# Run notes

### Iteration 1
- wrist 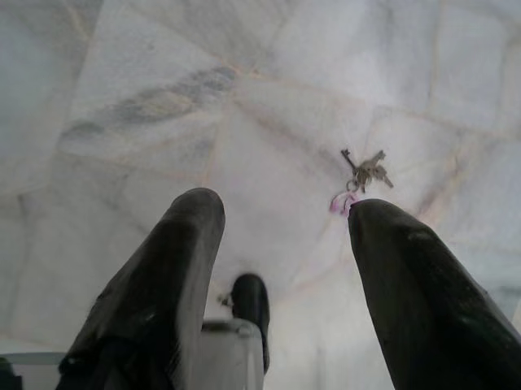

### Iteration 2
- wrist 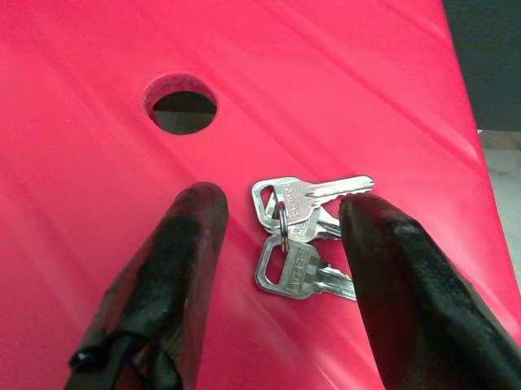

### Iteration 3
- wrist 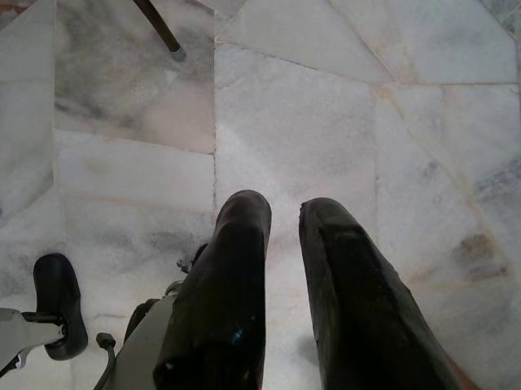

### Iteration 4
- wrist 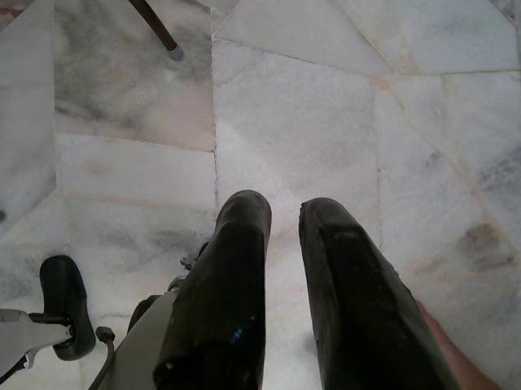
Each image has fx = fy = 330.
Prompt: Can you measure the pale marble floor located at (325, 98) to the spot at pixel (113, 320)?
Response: 60cm

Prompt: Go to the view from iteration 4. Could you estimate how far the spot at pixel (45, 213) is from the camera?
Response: 63cm

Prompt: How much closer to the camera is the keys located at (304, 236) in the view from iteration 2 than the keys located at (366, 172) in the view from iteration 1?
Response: 58cm

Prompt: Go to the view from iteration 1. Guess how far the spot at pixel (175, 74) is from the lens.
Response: 72cm

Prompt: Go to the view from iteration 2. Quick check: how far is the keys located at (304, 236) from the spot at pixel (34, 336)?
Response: 9cm

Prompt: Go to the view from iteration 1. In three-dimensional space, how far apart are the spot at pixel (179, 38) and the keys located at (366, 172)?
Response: 51cm

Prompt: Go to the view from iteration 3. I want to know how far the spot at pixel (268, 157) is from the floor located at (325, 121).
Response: 14cm

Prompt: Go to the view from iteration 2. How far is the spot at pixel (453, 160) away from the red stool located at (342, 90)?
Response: 5cm

